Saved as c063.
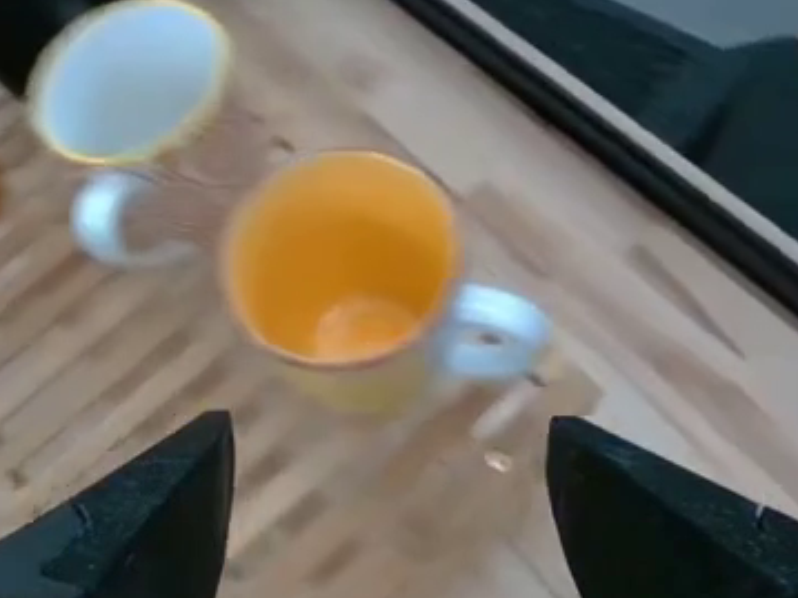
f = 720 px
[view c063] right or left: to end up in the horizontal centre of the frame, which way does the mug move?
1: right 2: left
1
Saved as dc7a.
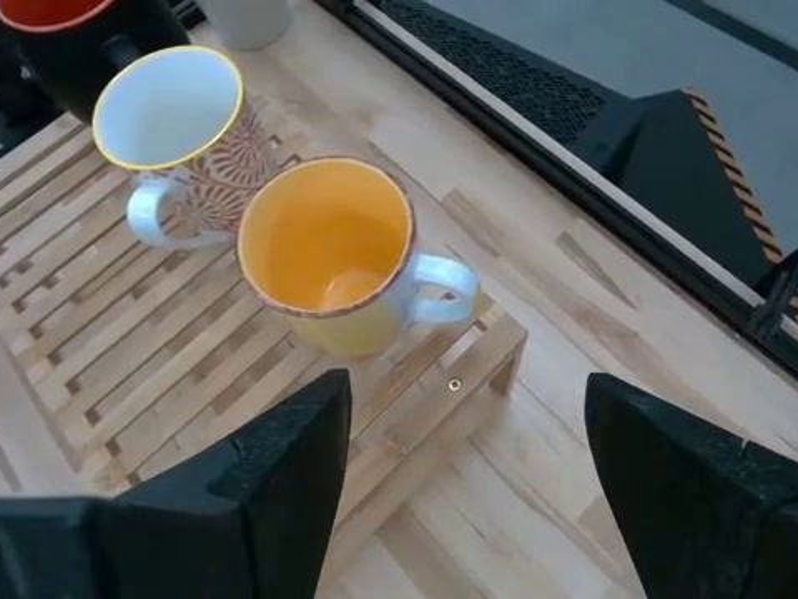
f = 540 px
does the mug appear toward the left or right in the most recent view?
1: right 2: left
2
